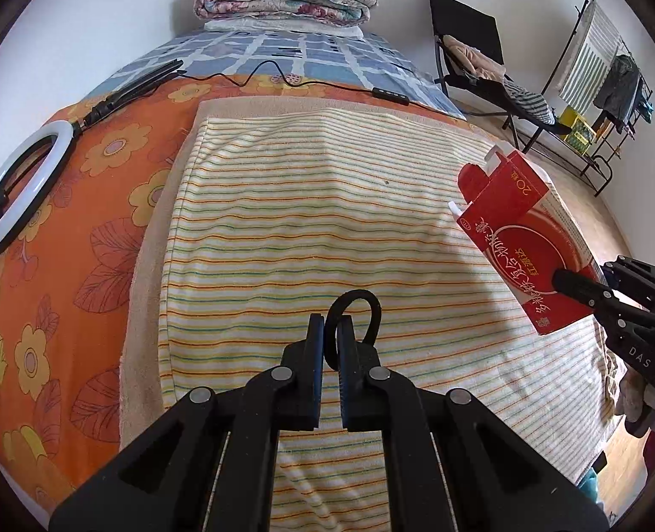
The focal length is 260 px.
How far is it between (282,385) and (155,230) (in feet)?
0.532

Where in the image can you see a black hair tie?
(357,315)

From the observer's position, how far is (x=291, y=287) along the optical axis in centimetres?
16.1

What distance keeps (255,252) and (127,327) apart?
10.4cm

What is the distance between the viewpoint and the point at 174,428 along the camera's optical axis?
0.168ft

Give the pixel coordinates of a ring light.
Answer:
[26,179]

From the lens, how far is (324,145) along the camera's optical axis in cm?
22.8

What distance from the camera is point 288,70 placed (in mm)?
437

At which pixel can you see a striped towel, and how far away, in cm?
[311, 226], 18.5 cm

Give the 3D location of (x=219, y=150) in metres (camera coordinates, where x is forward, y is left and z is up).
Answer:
(0.211, 0.101, 0.107)

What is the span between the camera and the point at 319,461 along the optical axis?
0.113m

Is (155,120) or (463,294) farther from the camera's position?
(155,120)

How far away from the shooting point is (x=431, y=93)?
1.722ft

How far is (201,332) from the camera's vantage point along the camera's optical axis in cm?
13.7

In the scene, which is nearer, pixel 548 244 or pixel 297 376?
pixel 297 376

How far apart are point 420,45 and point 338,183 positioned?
1.658 meters

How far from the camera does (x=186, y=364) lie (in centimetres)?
12.5

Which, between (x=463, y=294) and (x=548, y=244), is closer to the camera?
(x=548, y=244)

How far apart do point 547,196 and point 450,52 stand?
1.224m

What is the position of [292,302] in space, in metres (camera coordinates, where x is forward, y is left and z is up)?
(0.156, 0.021, -0.022)
